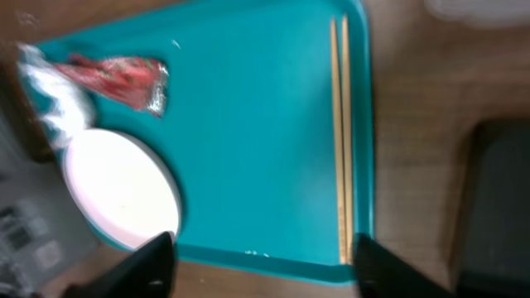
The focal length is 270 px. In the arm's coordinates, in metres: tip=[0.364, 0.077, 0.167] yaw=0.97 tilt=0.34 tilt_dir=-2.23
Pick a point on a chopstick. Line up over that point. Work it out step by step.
Chopstick: pixel (335, 75)
Spot straight below the gripper: (326, 115)
Error right in the picture ≈ 0.005 m
Error up in the picture ≈ 0.036 m
Picture right, in the arm's axes = (cos(yaw), sin(yaw)) = (cos(0.97), sin(0.97)) = (0.565, 0.825)
Picture up, in the arm's axes = (-sin(yaw), cos(yaw)) = (-0.825, 0.565)
Move = error right · picture right + error up · picture up = 0.005 · (0.565, 0.825) + 0.036 · (-0.825, 0.565) = (-0.027, 0.024) m
Goal = tip + move = (0.364, 0.077) + (-0.027, 0.024) = (0.337, 0.101) m
Length of the move = √((-0.027)² + 0.024²) = 0.036 m
Lined up before moving (within 0.02 m)? 0.036 ≥ 0.02, so no
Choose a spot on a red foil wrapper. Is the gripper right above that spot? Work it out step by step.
Red foil wrapper: pixel (127, 79)
Spot straight below the gripper: (326, 115)
Error right in the picture ≈ -0.213 m
Error up in the picture ≈ 0.024 m
Picture right, in the arm's axes = (cos(yaw), sin(yaw)) = (cos(0.97), sin(0.97)) = (0.565, 0.825)
Picture up, in the arm's axes = (-sin(yaw), cos(yaw)) = (-0.825, 0.565)
Move = error right · picture right + error up · picture up = -0.213 · (0.565, 0.825) + 0.024 · (-0.825, 0.565) = (-0.140, -0.162) m
Goal = tip + move = (0.364, 0.077) + (-0.140, -0.162) = (0.224, -0.085) m
Length of the move = √((-0.140)² + (-0.162)²) = 0.214 m
Lined up (within 0.02 m)? 0.214 ≥ 0.02, so no
